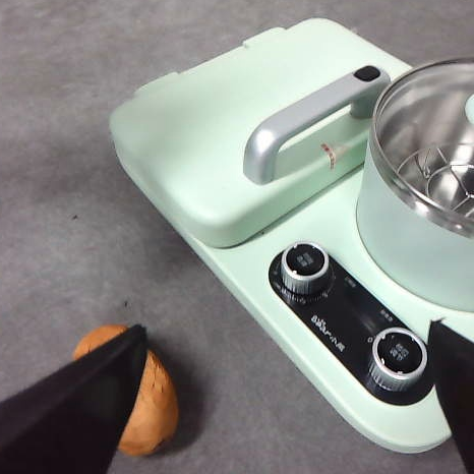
Is it accurate to tell a viewer of this photo that the knob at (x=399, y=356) sits on the right side of the orange-brown potato?
Answer:
Yes.
Looking at this photo, which side of the orange-brown potato holds the knob, right or left?
Answer:
Right.
